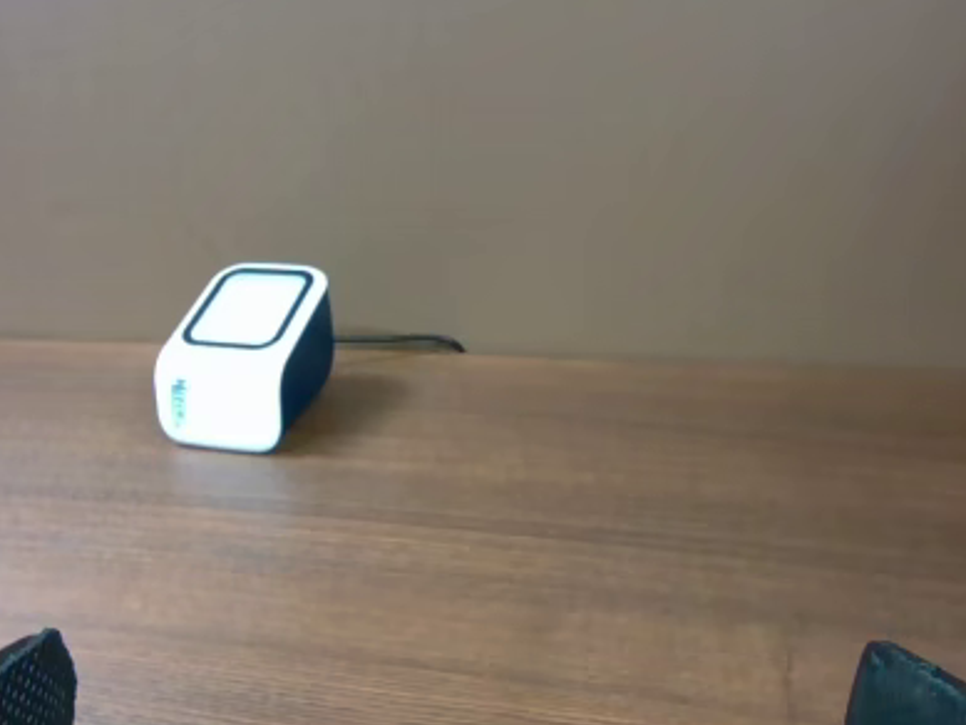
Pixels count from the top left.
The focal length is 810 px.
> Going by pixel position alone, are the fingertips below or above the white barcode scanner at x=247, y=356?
below
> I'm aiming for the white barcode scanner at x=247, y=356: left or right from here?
left
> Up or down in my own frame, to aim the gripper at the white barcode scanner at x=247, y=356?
down
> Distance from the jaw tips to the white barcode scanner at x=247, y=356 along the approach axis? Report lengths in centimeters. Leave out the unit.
38.8
